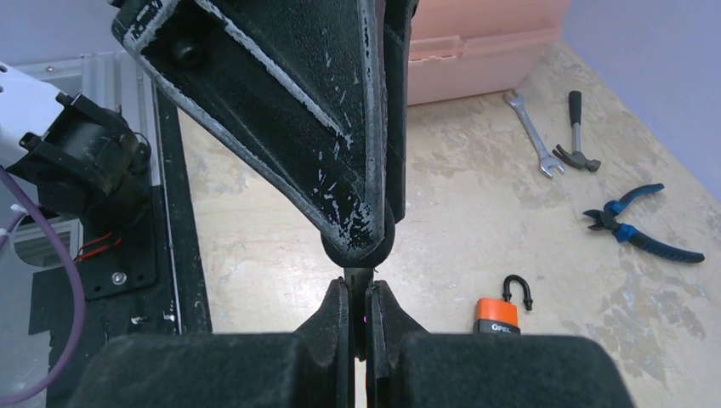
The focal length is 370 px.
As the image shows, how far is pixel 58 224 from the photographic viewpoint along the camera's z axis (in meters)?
0.40

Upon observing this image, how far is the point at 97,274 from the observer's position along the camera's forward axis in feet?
1.25

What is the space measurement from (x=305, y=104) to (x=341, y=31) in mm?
20

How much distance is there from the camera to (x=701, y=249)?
48.7 cm

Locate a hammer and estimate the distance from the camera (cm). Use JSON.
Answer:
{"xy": [576, 140], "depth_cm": 55.7}

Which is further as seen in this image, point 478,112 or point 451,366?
point 478,112

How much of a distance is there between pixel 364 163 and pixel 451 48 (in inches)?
16.77

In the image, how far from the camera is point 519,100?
0.60 metres

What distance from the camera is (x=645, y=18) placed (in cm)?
57.2

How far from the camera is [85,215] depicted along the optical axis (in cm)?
34.5

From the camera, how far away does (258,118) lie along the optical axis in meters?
0.10

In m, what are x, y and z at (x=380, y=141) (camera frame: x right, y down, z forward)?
(0.004, -0.018, 0.099)

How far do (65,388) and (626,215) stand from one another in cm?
67.0

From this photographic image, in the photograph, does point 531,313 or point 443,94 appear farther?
point 443,94

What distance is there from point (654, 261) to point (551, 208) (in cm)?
14.1

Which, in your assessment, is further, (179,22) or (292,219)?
(292,219)

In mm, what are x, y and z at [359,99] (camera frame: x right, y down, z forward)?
(-2, -29, 97)

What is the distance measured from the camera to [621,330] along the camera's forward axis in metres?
0.42

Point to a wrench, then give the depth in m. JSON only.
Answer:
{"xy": [531, 132], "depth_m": 0.562}
